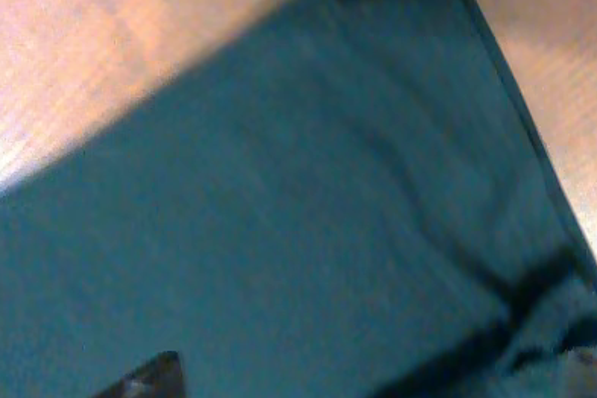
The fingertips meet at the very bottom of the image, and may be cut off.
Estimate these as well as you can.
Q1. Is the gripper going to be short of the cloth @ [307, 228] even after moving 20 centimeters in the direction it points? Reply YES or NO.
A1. NO

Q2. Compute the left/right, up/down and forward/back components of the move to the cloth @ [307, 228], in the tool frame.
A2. You'd move 29 millimeters left, 31 millimeters down and 132 millimeters forward.

